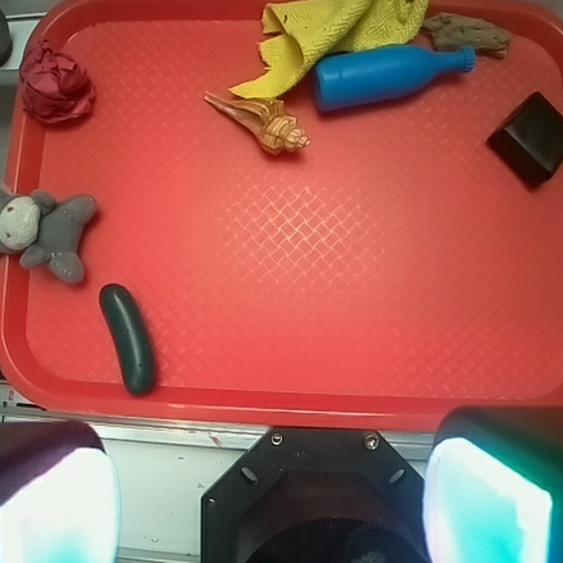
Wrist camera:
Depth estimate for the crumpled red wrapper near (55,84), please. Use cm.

Approx. 28.5 cm.

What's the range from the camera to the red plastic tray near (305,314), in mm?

Approx. 287 mm.

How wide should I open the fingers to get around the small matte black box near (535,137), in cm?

Approx. 4.7 cm.

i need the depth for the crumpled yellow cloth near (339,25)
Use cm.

Approx. 26.8 cm.

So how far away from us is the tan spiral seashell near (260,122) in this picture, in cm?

Approx. 28.5 cm.

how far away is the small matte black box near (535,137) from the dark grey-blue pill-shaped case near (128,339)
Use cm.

Approx. 30.0 cm.

